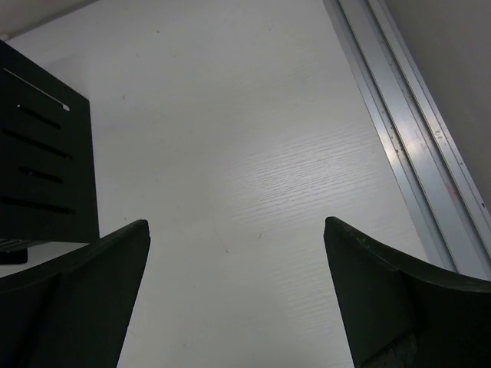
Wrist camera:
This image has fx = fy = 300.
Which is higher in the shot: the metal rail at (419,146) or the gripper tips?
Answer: The metal rail at (419,146).
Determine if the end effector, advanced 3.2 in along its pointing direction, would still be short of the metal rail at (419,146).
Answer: Yes.
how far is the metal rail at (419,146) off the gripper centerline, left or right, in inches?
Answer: Right: 6.9 in.
